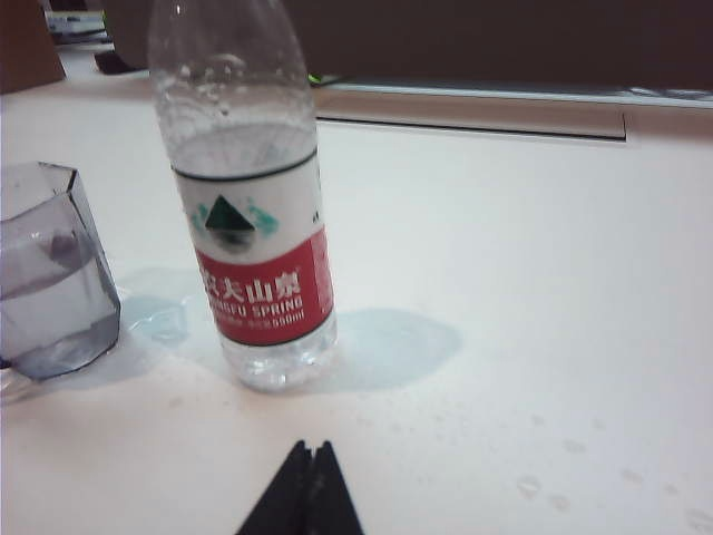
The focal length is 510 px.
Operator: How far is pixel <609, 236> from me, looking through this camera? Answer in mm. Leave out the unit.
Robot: 372
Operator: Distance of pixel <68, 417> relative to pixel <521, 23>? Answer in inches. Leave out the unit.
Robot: 24
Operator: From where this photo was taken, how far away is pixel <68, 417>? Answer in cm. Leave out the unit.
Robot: 26
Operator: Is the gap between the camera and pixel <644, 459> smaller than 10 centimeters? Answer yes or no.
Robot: No.
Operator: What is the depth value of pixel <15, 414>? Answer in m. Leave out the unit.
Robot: 0.26
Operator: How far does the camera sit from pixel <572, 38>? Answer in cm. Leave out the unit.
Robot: 59
